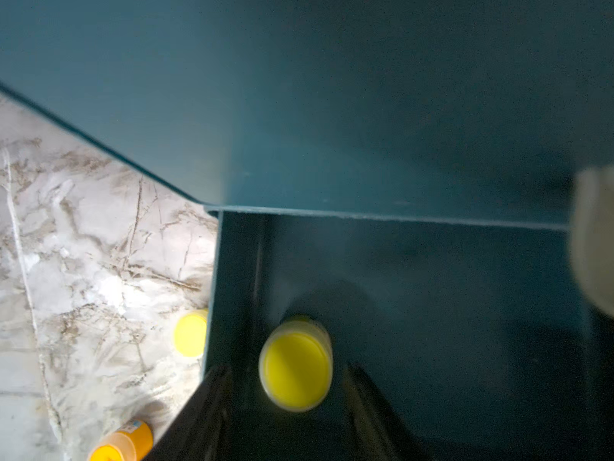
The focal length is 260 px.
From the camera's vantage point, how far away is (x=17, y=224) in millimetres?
255

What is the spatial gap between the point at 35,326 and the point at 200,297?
0.566 ft

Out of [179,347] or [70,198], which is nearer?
[179,347]

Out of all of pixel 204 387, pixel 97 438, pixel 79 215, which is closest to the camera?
pixel 204 387

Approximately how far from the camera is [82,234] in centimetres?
24.9

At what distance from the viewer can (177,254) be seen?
24.1 cm

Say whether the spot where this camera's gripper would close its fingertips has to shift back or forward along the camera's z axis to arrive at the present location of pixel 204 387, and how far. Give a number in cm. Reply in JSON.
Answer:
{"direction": "back", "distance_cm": 1.8}

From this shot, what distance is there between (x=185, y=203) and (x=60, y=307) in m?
0.157

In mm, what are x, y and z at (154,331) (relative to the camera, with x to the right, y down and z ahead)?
(-142, 87, 231)

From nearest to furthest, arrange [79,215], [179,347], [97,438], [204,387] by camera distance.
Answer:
[204,387] < [179,347] < [97,438] < [79,215]

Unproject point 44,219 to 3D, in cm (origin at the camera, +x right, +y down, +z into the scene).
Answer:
(-28.0, -1.0, 25.4)

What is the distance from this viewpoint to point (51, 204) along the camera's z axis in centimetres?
25.7

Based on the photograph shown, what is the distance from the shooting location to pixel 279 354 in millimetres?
117

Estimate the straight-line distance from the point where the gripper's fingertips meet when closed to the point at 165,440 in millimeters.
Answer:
45

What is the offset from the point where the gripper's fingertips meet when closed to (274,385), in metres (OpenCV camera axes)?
(-0.008, 0.014, 0.019)

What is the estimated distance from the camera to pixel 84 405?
0.222 m

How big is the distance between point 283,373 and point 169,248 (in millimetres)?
183

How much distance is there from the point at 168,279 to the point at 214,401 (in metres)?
0.195

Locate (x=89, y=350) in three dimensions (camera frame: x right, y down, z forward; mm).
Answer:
(-207, 106, 230)

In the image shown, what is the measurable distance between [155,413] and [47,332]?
0.441ft

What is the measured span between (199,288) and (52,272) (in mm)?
159

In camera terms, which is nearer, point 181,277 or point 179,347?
point 179,347

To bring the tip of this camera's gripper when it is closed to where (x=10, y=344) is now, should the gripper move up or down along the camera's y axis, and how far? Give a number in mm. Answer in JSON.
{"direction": "down", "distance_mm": 55}

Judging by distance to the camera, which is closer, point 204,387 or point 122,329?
point 204,387

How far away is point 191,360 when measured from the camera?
22.5 centimetres

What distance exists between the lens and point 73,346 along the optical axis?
23.1cm

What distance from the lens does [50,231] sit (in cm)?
25.2
